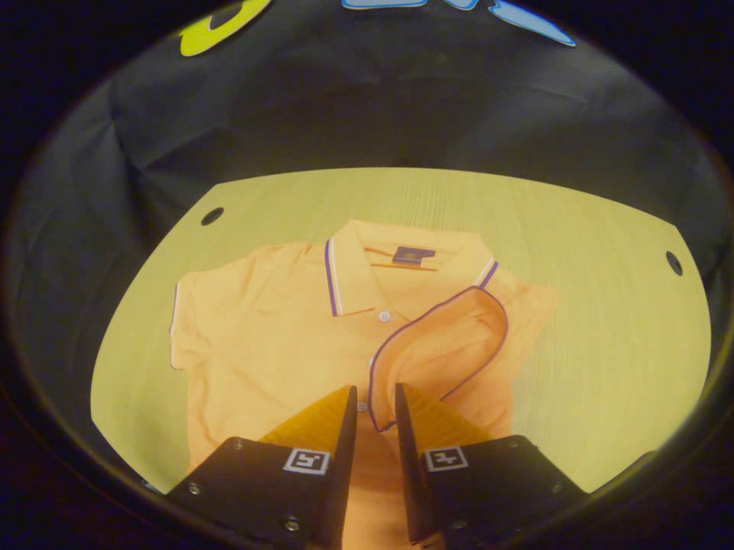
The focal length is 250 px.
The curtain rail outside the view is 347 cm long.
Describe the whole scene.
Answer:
An orange polo shirt with purple and white trim on its collar lies on a light yellowish table, with one sleeve folded across its front. Two dark gripper fingers with black-and-white markers reach in from the bottom of the view. Dark fabric hangs behind the table, with parts of yellow and blue shapes visible at the top.
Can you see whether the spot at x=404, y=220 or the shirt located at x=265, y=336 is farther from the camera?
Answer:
The spot at x=404, y=220
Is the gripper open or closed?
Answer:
Slightly open.
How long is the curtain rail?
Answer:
The curtain rail is 347 cm long.
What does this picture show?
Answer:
A gripper is positioned over an orange polo shirt spread out on a light-coloured table.
